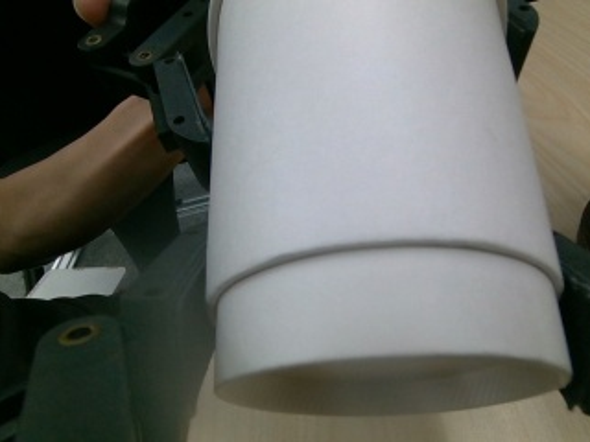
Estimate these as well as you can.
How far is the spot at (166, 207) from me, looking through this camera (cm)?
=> It's roughly 45.3 centimeters from the lens.
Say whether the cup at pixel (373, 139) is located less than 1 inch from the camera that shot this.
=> no
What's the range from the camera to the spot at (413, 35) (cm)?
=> The depth is 6.3 centimeters.
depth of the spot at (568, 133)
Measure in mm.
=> That's 254 millimeters.
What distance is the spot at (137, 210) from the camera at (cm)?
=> Estimated at 43.5 centimeters.
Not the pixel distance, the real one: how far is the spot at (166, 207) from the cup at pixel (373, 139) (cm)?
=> Somewhere around 42.3 centimeters.
